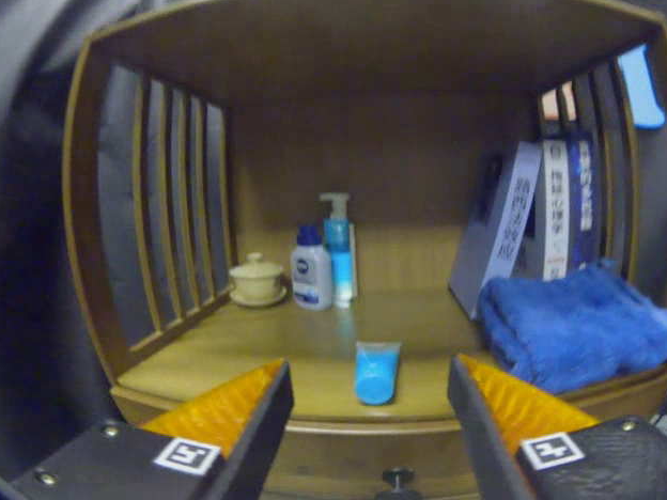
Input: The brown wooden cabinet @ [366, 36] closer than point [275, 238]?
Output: Yes
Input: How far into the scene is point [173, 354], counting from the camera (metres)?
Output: 0.351
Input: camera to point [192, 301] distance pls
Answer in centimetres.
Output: 45.1
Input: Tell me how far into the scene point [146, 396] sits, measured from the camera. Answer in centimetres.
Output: 26.5
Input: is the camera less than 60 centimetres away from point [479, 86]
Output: Yes
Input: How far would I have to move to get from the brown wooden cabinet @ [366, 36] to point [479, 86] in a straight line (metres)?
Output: 0.239
